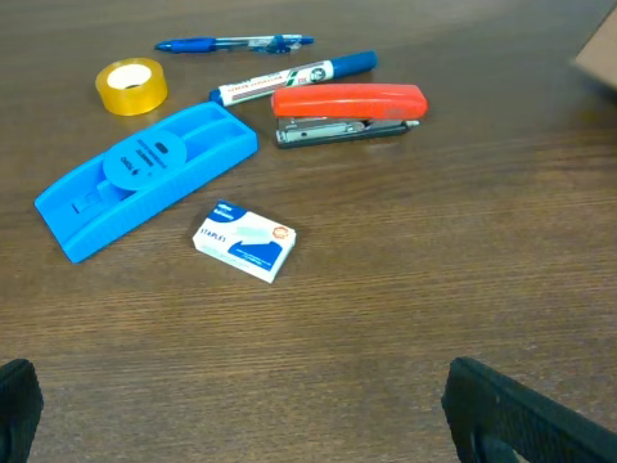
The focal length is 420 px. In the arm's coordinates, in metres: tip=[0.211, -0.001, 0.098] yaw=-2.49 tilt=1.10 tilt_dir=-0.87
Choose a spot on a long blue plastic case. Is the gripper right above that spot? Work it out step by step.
Long blue plastic case: pixel (108, 197)
Going straight down, the gripper lands at: (265, 457)
Offset right in the picture: about -0.093 m
Offset up in the picture: about 0.140 m
Picture right, in the arm's axes = (cos(yaw), sin(yaw)) = (cos(-2.49), sin(-2.49)) = (-0.795, -0.606)
Picture up, in the arm's axes = (-sin(yaw), cos(yaw)) = (0.606, -0.795)
Move = offset right * picture right + offset up * picture up = -0.093 * (-0.795, -0.606) + 0.140 * (0.606, -0.795) = (0.159, -0.055) m
Goal = tip + move = (0.211, -0.001) + (0.159, -0.055) = (0.370, -0.056) m
Distance to move = sqrt(0.159^2 + (-0.055)^2) = 0.168 m
Lined up (within 0.02 m)? 0.168 >= 0.02, so no
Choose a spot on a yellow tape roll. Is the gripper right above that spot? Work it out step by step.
Yellow tape roll: pixel (131, 84)
Going straight down, the gripper lands at: (265, 457)
Offset right in the picture: about -0.103 m
Offset up in the picture: about 0.264 m
Picture right, in the arm's axes = (cos(yaw), sin(yaw)) = (cos(-2.49), sin(-2.49)) = (-0.795, -0.606)
Picture up, in the arm's axes = (-sin(yaw), cos(yaw)) = (0.606, -0.795)
Move = offset right * picture right + offset up * picture up = -0.103 * (-0.795, -0.606) + 0.264 * (0.606, -0.795) = (0.242, -0.147) m
Goal = tip + move = (0.211, -0.001) + (0.242, -0.147) = (0.453, -0.148) m
Distance to move = sqrt(0.242^2 + (-0.147)^2) = 0.283 m
Lined up (within 0.02 m)? 0.283 >= 0.02, so no
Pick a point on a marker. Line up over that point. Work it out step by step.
Marker: pixel (314, 72)
Going straight down, the gripper lands at: (265, 457)
Offset right in the picture: about 0.043 m
Offset up in the picture: about 0.266 m
Picture right, in the arm's axes = (cos(yaw), sin(yaw)) = (cos(-2.49), sin(-2.49)) = (-0.795, -0.606)
Picture up, in the arm's axes = (-sin(yaw), cos(yaw)) = (0.606, -0.795)
Move = offset right * picture right + offset up * picture up = 0.043 * (-0.795, -0.606) + 0.266 * (0.606, -0.795) = (0.127, -0.238) m
Goal = tip + move = (0.211, -0.001) + (0.127, -0.238) = (0.338, -0.239) m
Distance to move = sqrt(0.127^2 + (-0.238)^2) = 0.270 m
Lined up before the move (within 0.02 m)? 0.270 >= 0.02, so no
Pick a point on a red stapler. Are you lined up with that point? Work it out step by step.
Red stapler: pixel (330, 113)
Going straight down, the gripper lands at: (265, 457)
Offset right in the picture: about 0.048 m
Offset up in the picture: about 0.197 m
Picture right, in the arm's axes = (cos(yaw), sin(yaw)) = (cos(-2.49), sin(-2.49)) = (-0.795, -0.606)
Picture up, in the arm's axes = (-sin(yaw), cos(yaw)) = (0.606, -0.795)
Move = offset right * picture right + offset up * picture up = 0.048 * (-0.795, -0.606) + 0.197 * (0.606, -0.795) = (0.081, -0.186) m
Goal = tip + move = (0.211, -0.001) + (0.081, -0.186) = (0.292, -0.187) m
Distance to move = sqrt(0.081^2 + (-0.186)^2) = 0.203 m
Lined up (within 0.02 m)? 0.203 >= 0.02, so no
